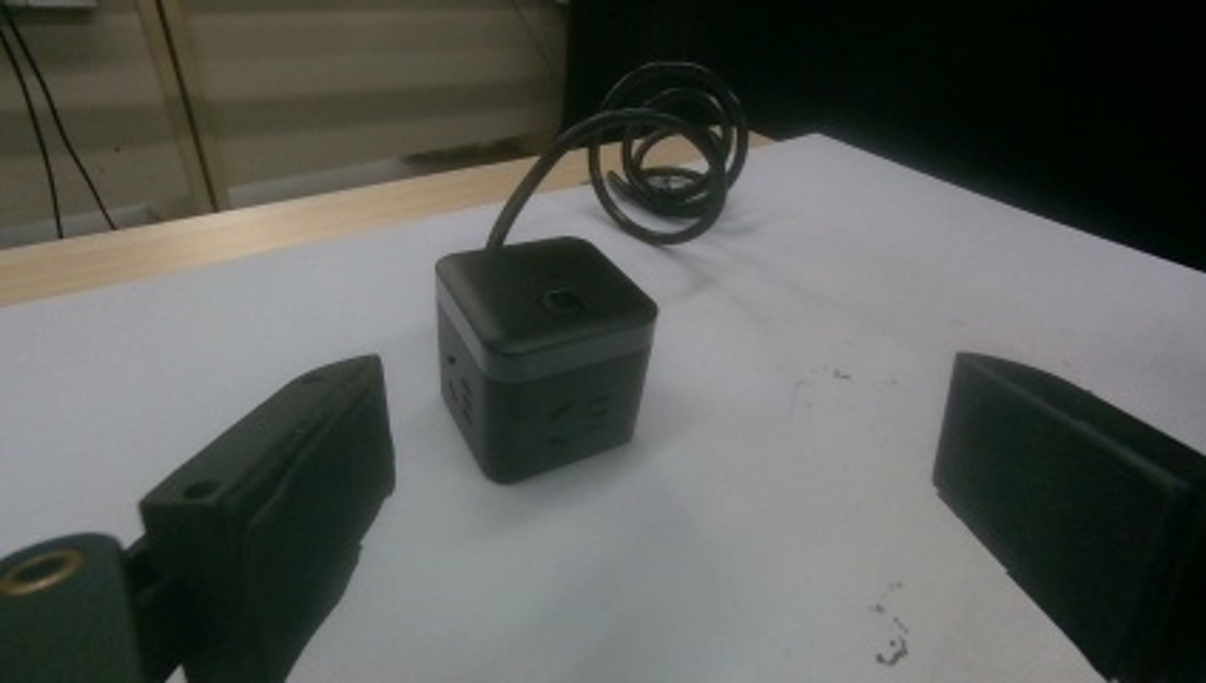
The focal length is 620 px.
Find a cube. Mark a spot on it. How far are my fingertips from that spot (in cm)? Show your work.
Where the fingertips would meet: at (656, 382), depth ~ 11.4 cm
Cube: at (547, 354), depth ~ 18.0 cm
Ahead = object depth - fingertip depth = 18.0 - 11.4 = 6.6 cm
Right of the fingertips ~ -2.6 cm
Down from the fingertips ~ -0.4 cm
Total distance = sqrt(ahead**2 + right**2 + down**2) = sqrt(6.6**2 + (-2.6)**2 + (-0.4)**2) = 7.1 cm
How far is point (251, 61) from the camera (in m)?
1.232
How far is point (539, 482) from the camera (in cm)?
20.9
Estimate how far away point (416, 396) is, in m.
0.235
